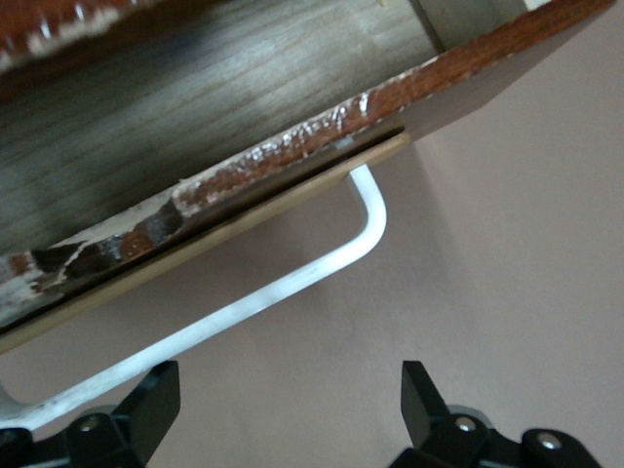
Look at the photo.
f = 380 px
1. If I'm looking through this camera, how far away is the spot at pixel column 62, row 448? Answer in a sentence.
The camera's distance to the spot at pixel column 62, row 448 comes out to 10.0 cm.
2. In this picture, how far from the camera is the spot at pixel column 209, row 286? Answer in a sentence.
The camera is separated from the spot at pixel column 209, row 286 by 28.7 cm.
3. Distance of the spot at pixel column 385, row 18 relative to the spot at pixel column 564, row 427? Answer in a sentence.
The direct distance between the spot at pixel column 564, row 427 and the spot at pixel column 385, row 18 works out to 32.2 cm.
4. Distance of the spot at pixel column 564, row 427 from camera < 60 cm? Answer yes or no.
Yes.
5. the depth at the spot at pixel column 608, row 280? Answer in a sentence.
Looking through the camera, the spot at pixel column 608, row 280 is about 30.3 cm away.
